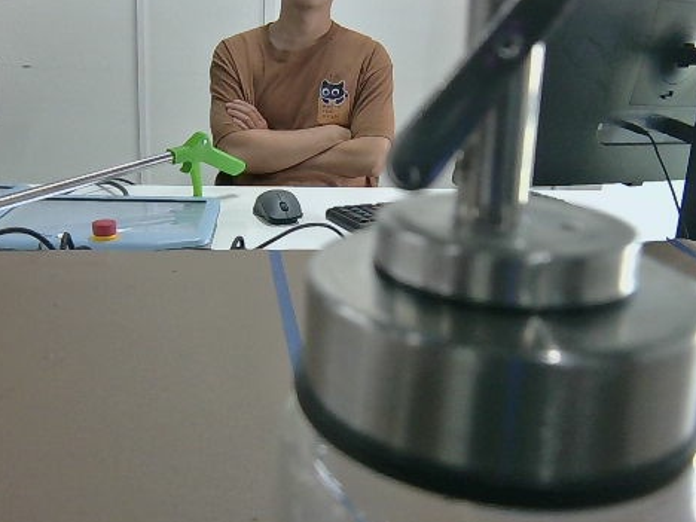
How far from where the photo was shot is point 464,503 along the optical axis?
0.246ft

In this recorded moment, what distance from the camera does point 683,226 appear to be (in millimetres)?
795

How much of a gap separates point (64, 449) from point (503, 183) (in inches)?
11.73

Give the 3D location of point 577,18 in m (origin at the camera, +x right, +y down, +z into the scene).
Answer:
(0.244, -0.257, 0.719)

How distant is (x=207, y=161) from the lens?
3.735 feet

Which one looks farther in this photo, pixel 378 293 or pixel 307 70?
pixel 307 70

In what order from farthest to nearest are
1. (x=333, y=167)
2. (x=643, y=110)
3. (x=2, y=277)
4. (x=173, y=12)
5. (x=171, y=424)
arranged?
(x=173, y=12) > (x=333, y=167) > (x=643, y=110) > (x=2, y=277) > (x=171, y=424)

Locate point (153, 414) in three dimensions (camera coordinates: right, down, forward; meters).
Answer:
(-0.099, 0.078, 0.356)

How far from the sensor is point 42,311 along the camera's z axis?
0.47 metres

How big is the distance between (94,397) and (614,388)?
0.34 meters

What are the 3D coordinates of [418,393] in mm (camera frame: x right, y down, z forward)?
(7, 14, 73)

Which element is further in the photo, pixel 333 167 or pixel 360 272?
pixel 333 167

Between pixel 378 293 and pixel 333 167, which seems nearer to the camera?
pixel 378 293

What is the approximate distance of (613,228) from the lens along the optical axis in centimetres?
8.6

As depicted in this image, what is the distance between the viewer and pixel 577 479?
0.234 feet

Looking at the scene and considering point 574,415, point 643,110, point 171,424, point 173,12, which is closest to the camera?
point 574,415

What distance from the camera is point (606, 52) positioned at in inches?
29.61

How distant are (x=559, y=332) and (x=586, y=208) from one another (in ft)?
0.09

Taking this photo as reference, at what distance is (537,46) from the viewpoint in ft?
0.26

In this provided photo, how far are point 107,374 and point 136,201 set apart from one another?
2.237 ft

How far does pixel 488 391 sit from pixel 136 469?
0.28 meters

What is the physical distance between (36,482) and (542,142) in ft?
2.08

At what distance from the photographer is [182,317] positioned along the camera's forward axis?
1.546ft
